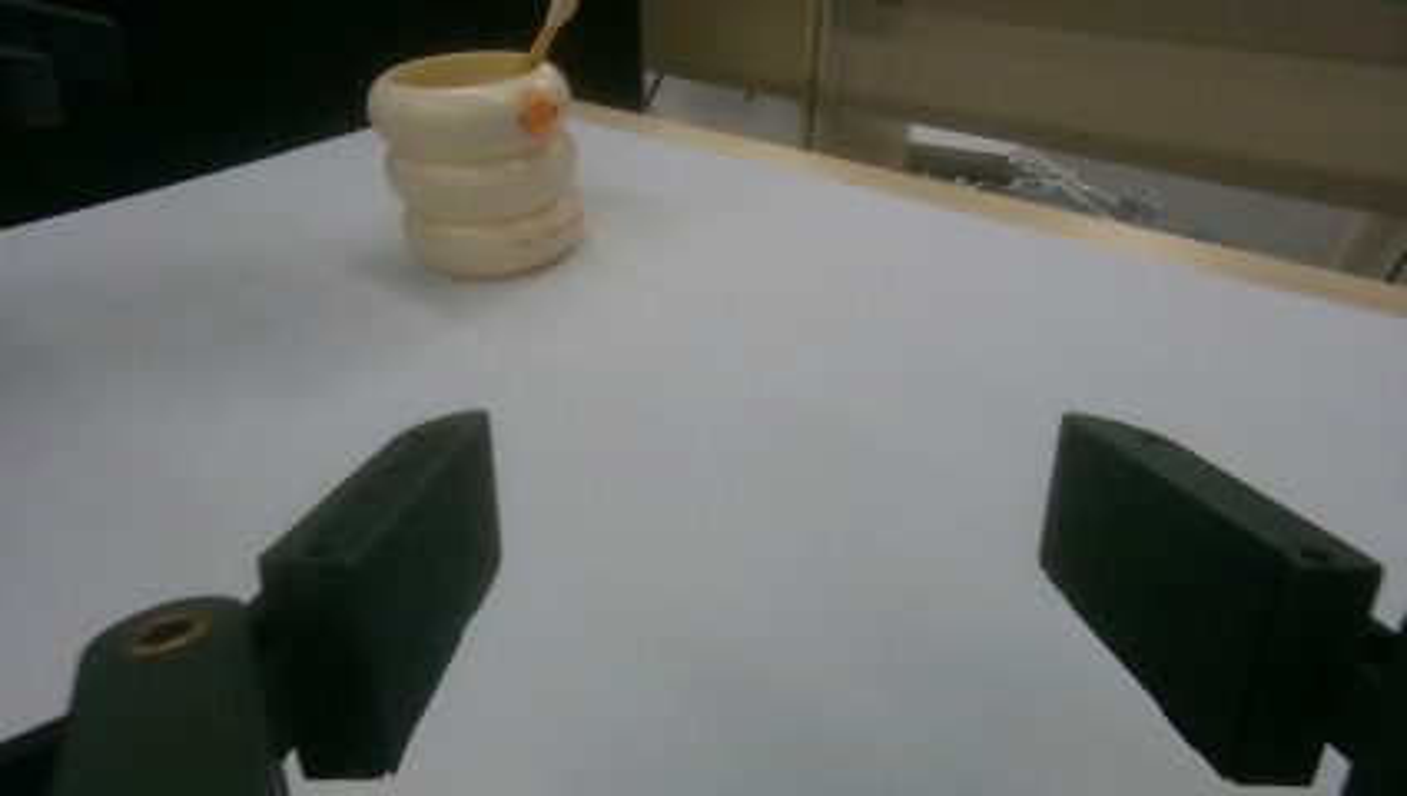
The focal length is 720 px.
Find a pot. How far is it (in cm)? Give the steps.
Position in the image: (482, 160)
Edge pixels: (385, 174), (577, 153)
Apparent size = √((577 − 385)² + (174 − 153)²) = 193 px
True size ≈ 10.0 cm
Depth = focal length × true size / apparent size = 720 × 10.0 / 193 = 37.3 cm
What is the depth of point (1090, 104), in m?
1.443
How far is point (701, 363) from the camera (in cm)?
33.1
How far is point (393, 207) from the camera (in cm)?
47.4
